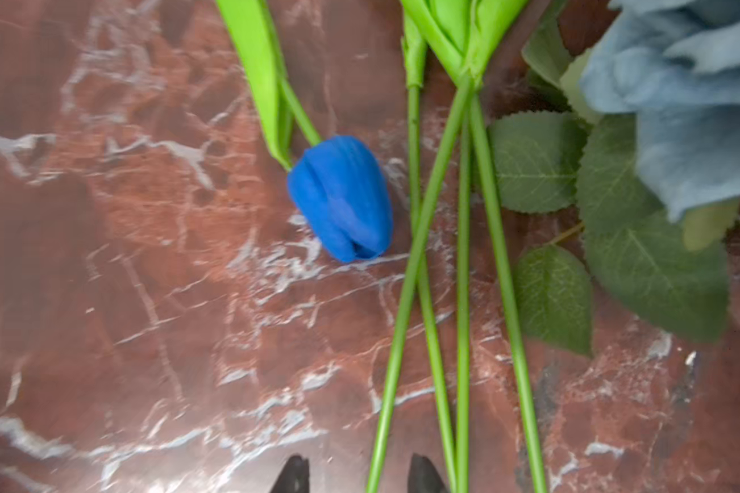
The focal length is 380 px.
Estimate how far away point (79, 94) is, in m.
0.176
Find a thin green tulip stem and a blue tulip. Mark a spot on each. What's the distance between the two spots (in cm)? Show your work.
Thin green tulip stem: pixel (483, 154), depth ≈ 14.3 cm
Blue tulip: pixel (335, 179), depth ≈ 13.5 cm
Gap in the image plane ≈ 5.6 cm
Depth gap = 14.3 − 13.5 = 0.8 cm
Distance = √(gap in the image plane² + depth gap²) = √(5.6² + 0.8²) = 5.7 cm
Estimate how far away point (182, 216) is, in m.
0.171
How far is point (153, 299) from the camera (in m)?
0.171
